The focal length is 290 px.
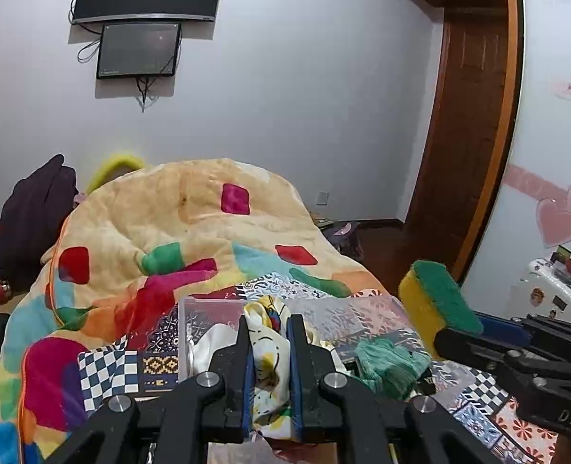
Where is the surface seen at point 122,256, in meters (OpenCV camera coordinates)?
(-0.360, 0.049, 0.569)

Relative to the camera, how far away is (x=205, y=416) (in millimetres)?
64

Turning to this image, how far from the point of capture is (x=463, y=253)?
1.23 meters

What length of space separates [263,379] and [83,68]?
1583mm

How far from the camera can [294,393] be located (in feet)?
0.25

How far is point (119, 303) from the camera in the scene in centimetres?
46.2

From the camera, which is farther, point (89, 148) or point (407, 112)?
point (407, 112)

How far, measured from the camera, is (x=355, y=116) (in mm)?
1799

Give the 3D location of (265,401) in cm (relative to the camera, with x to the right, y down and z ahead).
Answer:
(-0.7, 6.0, 9.1)

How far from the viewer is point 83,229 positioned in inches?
22.85

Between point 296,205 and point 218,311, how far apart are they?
0.68 metres

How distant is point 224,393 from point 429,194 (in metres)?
2.35

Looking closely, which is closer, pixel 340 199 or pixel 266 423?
pixel 266 423

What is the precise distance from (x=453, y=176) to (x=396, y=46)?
1.03m

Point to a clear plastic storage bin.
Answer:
[198,320]

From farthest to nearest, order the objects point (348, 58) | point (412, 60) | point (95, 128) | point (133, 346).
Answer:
point (412, 60) > point (348, 58) > point (95, 128) > point (133, 346)

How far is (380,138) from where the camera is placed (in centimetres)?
196.7

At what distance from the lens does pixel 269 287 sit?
1.346 ft
